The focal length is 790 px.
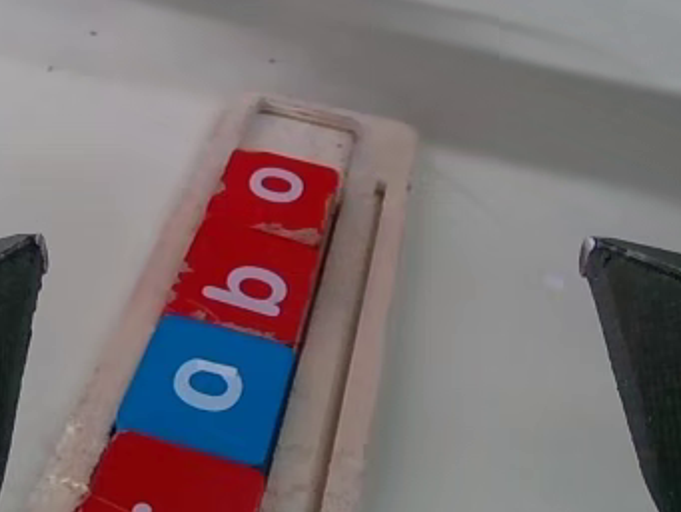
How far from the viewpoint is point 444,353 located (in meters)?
0.191

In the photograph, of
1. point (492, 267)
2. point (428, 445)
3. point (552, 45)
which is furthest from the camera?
point (552, 45)

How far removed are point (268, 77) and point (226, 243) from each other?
84 millimetres

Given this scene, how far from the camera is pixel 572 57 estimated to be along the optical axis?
0.311m

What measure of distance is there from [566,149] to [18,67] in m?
0.176

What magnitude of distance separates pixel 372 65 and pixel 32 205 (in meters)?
0.134

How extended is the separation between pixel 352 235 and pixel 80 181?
0.073m

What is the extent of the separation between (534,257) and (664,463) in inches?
5.37

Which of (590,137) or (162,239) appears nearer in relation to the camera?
(162,239)

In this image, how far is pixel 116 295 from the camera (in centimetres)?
18.0

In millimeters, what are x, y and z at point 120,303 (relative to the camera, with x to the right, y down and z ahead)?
(-51, 11, 179)

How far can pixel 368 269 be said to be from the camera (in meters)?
0.203

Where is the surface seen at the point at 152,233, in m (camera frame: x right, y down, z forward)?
(-0.047, -0.006, 0.196)

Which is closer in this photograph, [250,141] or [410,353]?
[410,353]

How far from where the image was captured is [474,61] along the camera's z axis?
29.3cm

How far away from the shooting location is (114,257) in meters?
0.187

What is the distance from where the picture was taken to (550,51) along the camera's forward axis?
31.0 centimetres

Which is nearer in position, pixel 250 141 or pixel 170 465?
pixel 170 465

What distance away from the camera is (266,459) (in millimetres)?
156

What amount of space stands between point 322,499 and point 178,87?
0.461 feet

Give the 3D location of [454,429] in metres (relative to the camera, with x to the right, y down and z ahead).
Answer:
(0.024, 0.037, 0.177)

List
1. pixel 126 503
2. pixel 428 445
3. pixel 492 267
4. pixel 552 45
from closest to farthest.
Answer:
pixel 126 503 → pixel 428 445 → pixel 492 267 → pixel 552 45

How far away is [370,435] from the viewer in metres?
0.172
